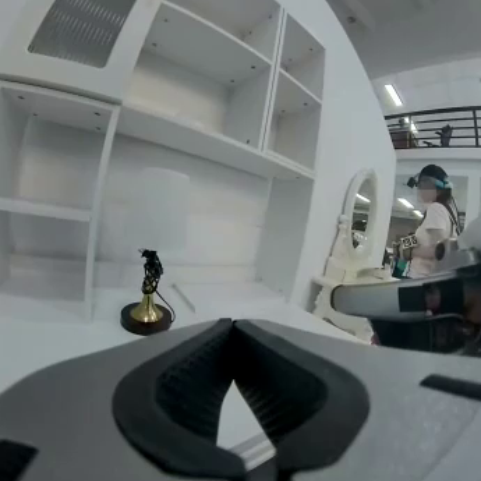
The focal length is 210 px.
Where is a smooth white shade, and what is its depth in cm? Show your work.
Pixel: (161, 200)
Edge pixels: (155, 248), (162, 169)
Apparent span = sqrt((162 - 155)^2 + (248 - 169)^2) = 79 px
Physical span ≈ 16.8 cm
Depth = focal length * physical span / apparent span = 210 * 16.8 / 79 = 44.7 cm
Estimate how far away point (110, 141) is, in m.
0.399
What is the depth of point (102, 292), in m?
0.578
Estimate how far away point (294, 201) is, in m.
0.845
